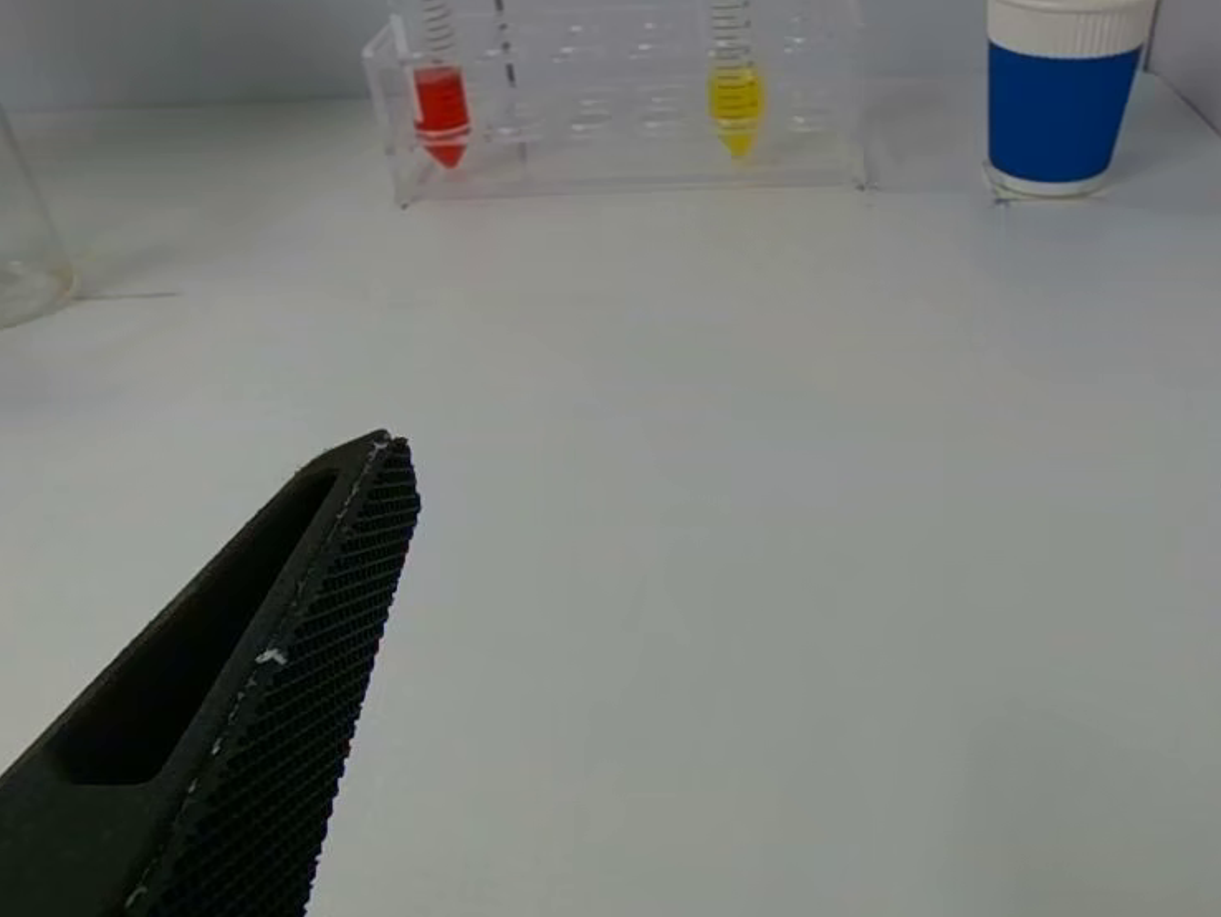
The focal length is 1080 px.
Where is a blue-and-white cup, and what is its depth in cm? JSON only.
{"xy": [1072, 9], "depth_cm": 45.5}
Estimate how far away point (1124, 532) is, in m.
0.33
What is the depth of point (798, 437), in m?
0.37
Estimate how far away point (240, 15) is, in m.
0.65
